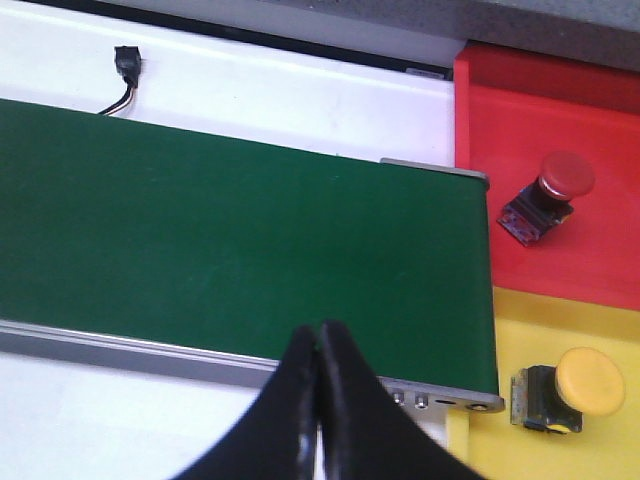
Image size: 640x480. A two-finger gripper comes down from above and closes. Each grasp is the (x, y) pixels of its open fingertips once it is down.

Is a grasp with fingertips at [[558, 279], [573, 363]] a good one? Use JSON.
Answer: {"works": false, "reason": "finger_hits_object"}

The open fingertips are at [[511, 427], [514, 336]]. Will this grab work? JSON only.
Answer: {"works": false, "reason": "slips"}

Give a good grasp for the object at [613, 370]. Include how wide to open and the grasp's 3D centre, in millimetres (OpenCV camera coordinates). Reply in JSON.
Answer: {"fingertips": [[538, 345], [593, 442]], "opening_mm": 60, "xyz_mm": [150, 99, 301]}

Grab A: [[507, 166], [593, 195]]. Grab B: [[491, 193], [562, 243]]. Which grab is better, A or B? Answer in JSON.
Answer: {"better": "A", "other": "slips"}

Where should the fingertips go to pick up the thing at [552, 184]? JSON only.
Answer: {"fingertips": [[515, 170], [582, 220]]}

